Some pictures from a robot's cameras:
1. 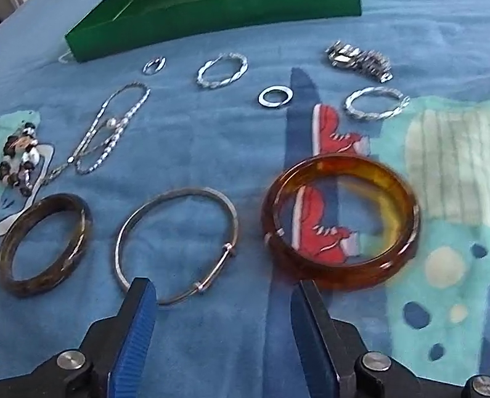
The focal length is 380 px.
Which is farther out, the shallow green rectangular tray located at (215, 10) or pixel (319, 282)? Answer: the shallow green rectangular tray located at (215, 10)
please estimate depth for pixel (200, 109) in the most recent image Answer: about 25.5 cm
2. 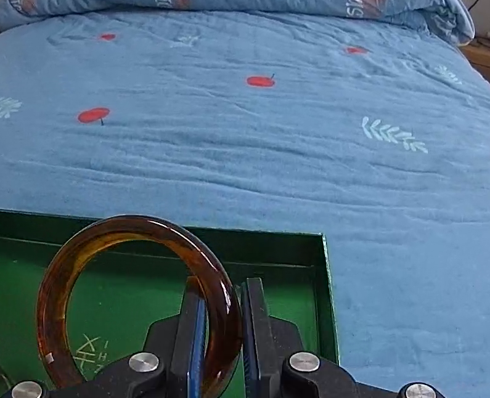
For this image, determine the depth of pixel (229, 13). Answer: about 96.1 cm
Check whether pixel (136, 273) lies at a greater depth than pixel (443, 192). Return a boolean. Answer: false
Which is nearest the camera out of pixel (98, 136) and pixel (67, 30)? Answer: pixel (98, 136)
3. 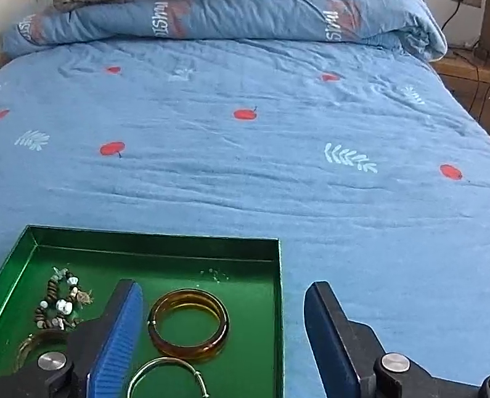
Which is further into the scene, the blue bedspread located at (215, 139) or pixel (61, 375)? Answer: the blue bedspread located at (215, 139)
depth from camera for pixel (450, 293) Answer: about 37.3 cm
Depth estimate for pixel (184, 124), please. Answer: about 66.8 cm
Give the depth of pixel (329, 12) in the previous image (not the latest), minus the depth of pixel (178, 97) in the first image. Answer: 68.8 cm
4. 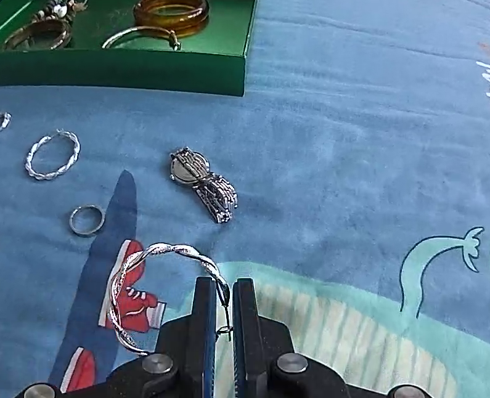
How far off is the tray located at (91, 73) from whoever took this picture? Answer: about 26.1 cm
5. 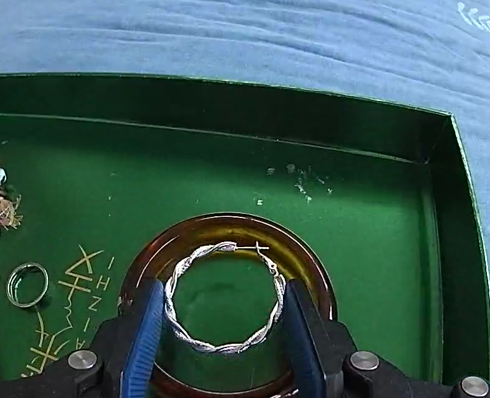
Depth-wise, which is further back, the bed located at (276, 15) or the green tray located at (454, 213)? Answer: the bed
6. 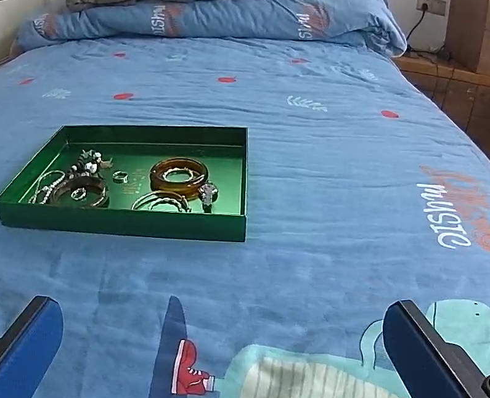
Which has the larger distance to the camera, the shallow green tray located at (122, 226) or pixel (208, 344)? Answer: the shallow green tray located at (122, 226)
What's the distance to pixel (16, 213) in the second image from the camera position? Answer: about 26.4 cm
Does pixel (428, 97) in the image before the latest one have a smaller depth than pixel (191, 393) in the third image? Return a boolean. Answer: true
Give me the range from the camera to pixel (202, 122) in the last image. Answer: about 66.0 cm
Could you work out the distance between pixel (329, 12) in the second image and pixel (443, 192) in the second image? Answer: about 79.1 cm
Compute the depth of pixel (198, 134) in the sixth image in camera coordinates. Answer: about 56.3 cm
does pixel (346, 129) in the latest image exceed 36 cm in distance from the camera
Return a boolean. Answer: true
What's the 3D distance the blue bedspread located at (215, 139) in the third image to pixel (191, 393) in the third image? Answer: about 42.6 cm
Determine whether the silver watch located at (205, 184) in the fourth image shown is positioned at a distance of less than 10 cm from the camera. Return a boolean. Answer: false
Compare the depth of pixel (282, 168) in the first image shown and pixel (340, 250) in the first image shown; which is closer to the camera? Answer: pixel (340, 250) in the first image shown
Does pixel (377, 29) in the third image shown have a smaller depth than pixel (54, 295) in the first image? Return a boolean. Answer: false
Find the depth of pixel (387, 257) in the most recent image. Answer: about 38.3 cm
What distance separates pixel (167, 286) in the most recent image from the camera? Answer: about 34.0 cm
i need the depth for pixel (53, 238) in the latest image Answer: about 38.4 cm
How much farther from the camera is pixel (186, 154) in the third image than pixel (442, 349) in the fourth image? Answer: 41.9 cm
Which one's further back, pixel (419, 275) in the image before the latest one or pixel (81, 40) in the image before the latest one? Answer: pixel (81, 40) in the image before the latest one
